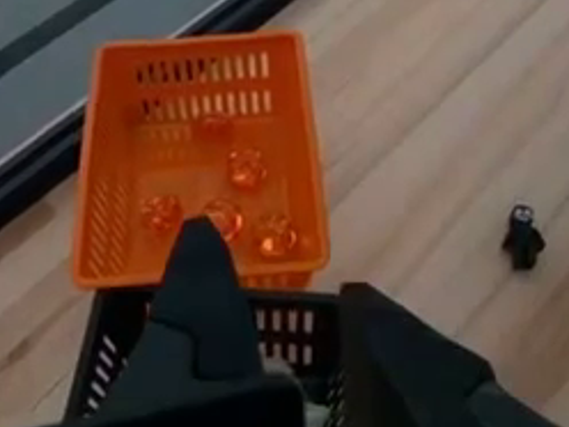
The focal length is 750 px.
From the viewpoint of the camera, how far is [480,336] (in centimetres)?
36.4

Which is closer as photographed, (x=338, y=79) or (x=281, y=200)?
(x=281, y=200)

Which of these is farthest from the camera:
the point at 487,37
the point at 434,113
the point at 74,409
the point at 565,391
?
the point at 487,37

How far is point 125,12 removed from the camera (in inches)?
72.36

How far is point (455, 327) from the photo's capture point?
0.37 m

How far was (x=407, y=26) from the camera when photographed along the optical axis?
498 millimetres

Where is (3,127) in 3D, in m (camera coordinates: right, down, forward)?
(-0.610, -0.187, 1.618)

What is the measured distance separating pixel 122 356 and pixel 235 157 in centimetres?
14.2

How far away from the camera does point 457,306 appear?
1.225 ft

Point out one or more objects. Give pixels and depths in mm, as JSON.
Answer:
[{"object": "orange tray", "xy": [111, 164], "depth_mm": 390}]

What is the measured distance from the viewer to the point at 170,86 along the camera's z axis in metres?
0.42

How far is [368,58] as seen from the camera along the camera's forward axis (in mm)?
481

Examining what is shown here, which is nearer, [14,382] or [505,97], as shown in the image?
[14,382]

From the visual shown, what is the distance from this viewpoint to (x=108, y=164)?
0.39 meters

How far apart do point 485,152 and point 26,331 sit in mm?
270

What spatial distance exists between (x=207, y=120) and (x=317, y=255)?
143mm

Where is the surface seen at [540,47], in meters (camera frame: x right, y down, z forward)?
(0.168, -0.109, 0.481)

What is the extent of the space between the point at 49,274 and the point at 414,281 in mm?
190
